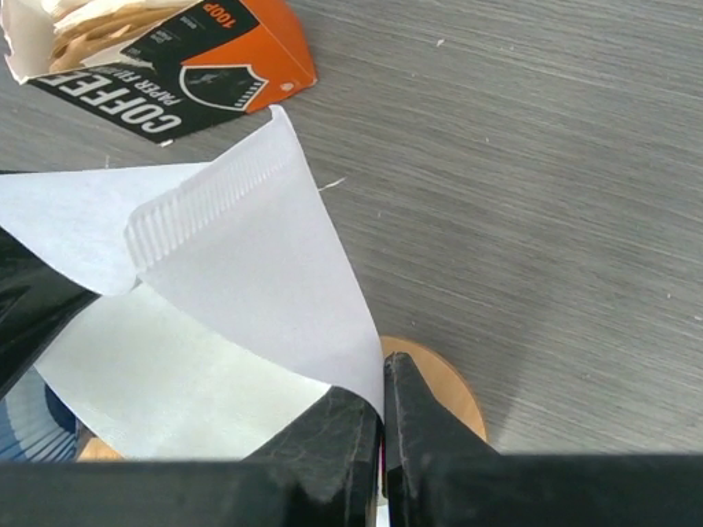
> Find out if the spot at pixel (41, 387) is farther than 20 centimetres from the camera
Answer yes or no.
yes
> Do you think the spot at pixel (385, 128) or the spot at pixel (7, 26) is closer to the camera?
the spot at pixel (7, 26)
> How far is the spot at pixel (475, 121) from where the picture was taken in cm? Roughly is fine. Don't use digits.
forty centimetres
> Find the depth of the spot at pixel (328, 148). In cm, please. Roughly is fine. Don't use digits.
forty-three centimetres
